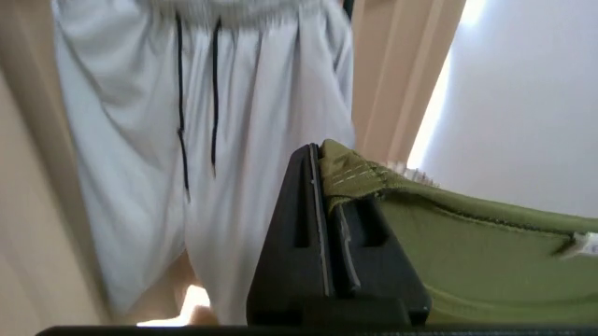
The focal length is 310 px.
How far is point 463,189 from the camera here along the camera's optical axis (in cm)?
131.2

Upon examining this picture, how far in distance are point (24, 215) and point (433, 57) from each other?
1.239 m

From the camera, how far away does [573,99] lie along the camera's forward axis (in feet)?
3.226

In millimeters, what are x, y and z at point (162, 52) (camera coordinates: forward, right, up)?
(383, -168, 143)

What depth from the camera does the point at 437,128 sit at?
130.8cm

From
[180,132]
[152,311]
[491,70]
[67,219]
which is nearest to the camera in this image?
[180,132]

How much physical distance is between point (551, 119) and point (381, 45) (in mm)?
664

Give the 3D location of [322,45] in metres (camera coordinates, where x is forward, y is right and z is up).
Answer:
(0.311, 0.027, 0.124)

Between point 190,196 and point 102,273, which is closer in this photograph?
point 190,196

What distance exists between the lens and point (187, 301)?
938 mm

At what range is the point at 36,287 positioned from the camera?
582 mm

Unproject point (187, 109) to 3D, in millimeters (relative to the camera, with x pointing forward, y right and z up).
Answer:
(388, -138, 72)

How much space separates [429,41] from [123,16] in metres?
0.994

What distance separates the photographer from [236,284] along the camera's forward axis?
54.2 cm

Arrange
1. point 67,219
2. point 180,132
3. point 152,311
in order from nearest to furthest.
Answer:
point 180,132
point 67,219
point 152,311

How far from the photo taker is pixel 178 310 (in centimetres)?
93.0

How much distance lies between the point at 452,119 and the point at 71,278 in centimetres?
133.4

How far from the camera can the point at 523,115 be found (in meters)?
1.086

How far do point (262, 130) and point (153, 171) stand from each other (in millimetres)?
274

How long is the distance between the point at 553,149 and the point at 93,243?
141.5 cm

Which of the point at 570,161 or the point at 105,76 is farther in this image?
the point at 570,161

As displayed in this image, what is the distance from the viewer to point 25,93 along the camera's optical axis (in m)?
0.468

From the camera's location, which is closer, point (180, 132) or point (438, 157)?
point (180, 132)
